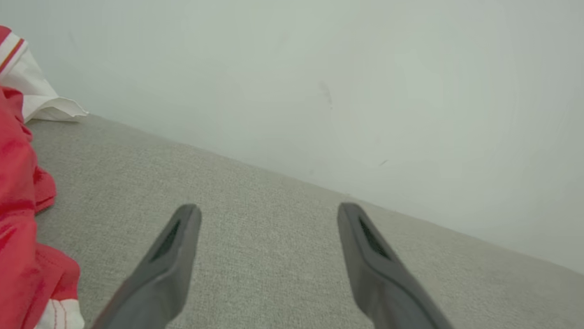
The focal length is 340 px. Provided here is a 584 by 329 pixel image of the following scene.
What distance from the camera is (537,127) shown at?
25.39 inches

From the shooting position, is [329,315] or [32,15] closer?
[329,315]

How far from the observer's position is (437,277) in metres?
0.354

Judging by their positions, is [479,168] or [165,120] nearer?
[165,120]

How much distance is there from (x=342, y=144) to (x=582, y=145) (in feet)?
1.472

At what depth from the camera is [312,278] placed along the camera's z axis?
27.2 cm

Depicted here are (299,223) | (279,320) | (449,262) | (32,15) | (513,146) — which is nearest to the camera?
(279,320)

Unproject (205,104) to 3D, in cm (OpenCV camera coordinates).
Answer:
(-14.9, -10.1, 57.6)

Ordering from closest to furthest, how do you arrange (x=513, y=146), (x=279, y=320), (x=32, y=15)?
1. (x=279, y=320)
2. (x=32, y=15)
3. (x=513, y=146)

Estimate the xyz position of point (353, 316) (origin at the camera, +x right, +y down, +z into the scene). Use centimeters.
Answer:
(4.4, 11.1, 25.6)

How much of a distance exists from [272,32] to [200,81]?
141 millimetres

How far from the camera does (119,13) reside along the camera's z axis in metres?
0.497

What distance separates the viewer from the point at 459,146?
0.651 meters

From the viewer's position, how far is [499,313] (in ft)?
1.133

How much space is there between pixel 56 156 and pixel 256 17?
35.3cm

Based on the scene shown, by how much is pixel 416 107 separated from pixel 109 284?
54.7cm

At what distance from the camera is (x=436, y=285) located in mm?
338

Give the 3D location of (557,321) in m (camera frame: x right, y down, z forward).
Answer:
(0.282, 0.167, 0.381)

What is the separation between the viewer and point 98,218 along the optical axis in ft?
0.788

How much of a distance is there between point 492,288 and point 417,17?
388mm

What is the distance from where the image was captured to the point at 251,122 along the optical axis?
59.8cm

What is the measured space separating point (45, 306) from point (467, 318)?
0.326 meters
